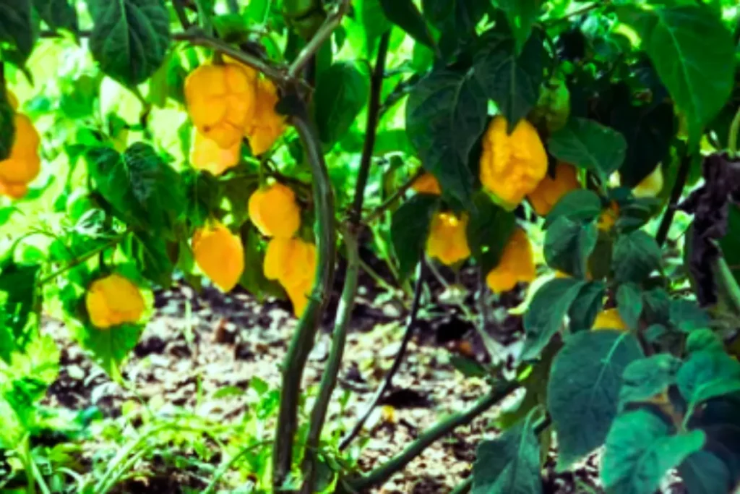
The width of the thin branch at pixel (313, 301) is 1.2cm.
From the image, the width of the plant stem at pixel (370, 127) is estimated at 0.7cm.
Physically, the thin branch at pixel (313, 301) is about 25.2cm in length.
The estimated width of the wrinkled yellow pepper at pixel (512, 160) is 3.9cm.
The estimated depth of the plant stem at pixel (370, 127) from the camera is 98.1cm.
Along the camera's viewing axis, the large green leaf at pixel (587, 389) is 75.5cm out.
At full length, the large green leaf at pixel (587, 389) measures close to 7.4cm.
